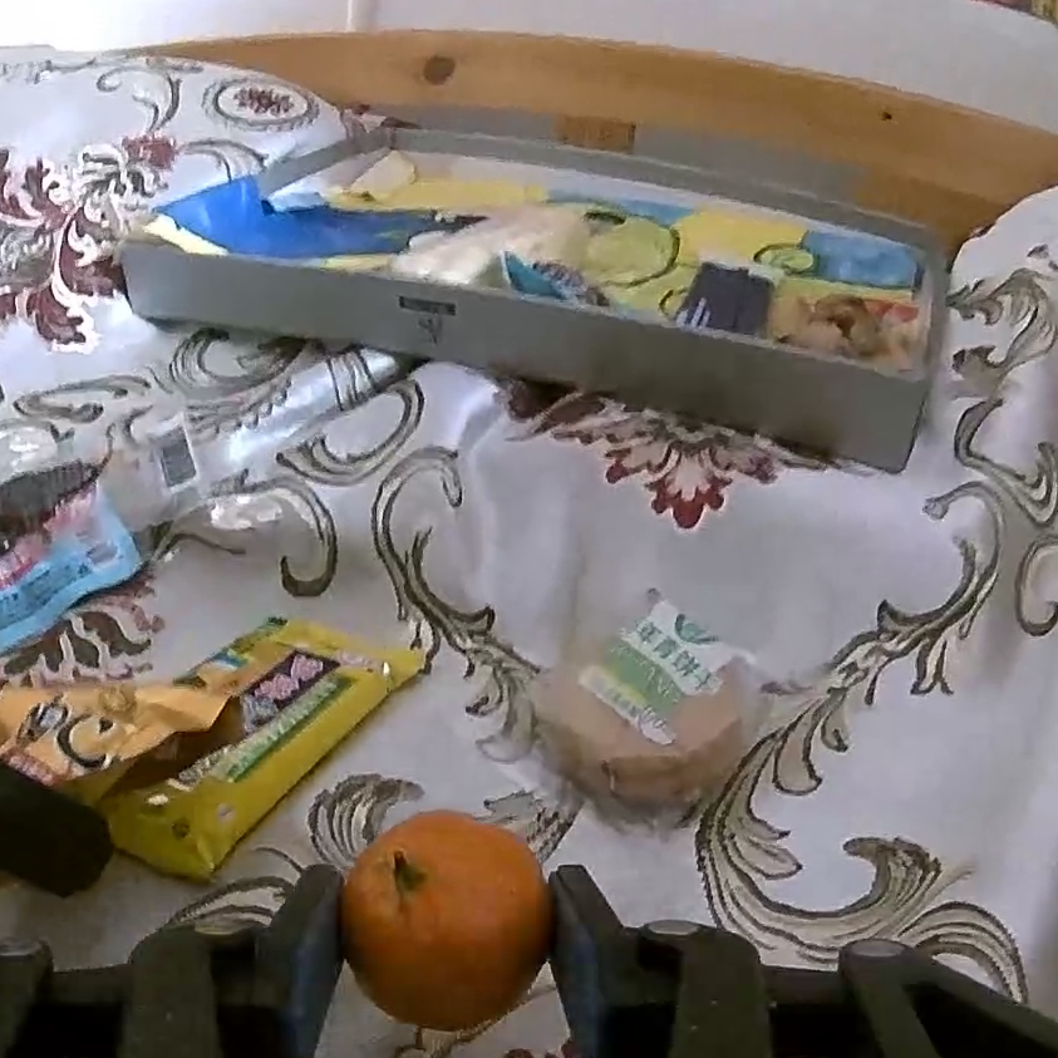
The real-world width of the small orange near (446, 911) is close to 29 mm.
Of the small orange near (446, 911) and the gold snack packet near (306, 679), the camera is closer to the small orange.
